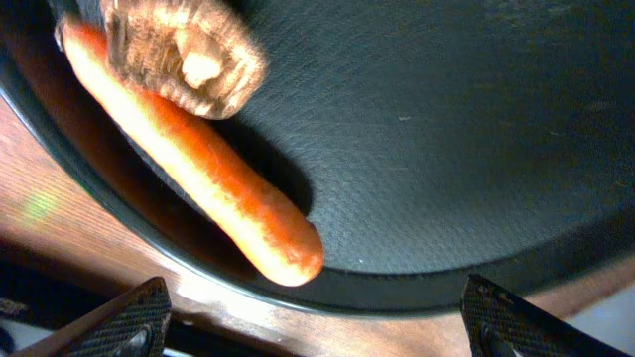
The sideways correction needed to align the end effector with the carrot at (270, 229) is 0.02 m to the left.
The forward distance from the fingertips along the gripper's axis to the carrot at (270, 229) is 0.04 m.
